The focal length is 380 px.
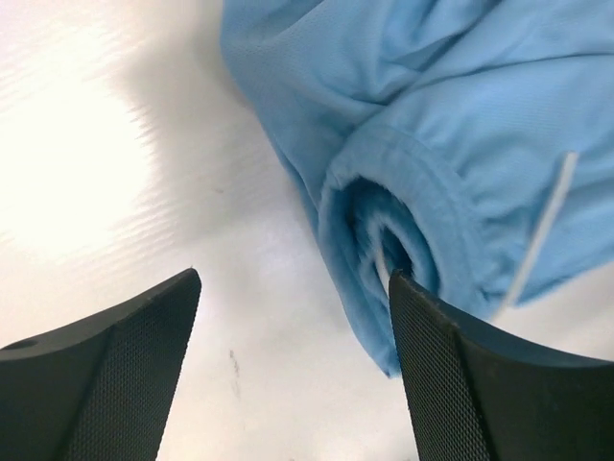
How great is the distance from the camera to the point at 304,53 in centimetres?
18.1

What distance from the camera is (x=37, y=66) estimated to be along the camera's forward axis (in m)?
0.173

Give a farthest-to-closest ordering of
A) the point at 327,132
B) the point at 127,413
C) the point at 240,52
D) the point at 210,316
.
the point at 210,316, the point at 327,132, the point at 240,52, the point at 127,413

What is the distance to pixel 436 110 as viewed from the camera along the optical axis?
0.634 ft

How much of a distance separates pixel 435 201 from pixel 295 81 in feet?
0.298

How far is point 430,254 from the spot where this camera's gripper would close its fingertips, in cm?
7.9

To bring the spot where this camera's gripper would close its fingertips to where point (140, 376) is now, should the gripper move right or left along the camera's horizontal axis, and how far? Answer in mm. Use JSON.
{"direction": "left", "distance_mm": 37}

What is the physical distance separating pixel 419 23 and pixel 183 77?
0.123 meters

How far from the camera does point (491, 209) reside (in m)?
0.216

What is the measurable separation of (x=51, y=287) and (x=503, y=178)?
0.266 meters

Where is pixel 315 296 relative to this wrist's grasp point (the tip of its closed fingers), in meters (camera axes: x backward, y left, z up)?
(-0.113, -0.012, -0.027)

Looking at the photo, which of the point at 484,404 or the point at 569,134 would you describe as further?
the point at 569,134

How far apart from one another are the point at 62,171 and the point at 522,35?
0.823ft

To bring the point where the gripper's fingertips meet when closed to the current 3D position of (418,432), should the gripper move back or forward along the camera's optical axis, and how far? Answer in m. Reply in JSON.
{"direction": "back", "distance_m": 0.042}

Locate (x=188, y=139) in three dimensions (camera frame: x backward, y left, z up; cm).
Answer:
(-20.2, 6.4, 5.1)

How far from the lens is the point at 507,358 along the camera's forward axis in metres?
0.066

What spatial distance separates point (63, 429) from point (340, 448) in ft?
1.044

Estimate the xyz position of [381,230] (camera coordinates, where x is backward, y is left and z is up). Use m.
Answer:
(-0.200, -0.039, 0.002)

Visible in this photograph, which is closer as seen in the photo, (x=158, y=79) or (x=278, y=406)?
(x=158, y=79)

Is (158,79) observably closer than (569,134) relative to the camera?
Yes

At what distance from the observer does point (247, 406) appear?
28.8 centimetres

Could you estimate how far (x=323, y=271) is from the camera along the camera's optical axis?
10.10 inches

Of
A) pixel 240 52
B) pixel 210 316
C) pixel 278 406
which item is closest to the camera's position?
pixel 240 52

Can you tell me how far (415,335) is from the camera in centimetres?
11.0

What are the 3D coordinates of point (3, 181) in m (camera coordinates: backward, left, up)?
(-0.187, 0.152, 0.026)

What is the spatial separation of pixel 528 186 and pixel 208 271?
20.1 centimetres

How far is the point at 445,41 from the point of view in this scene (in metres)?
0.198
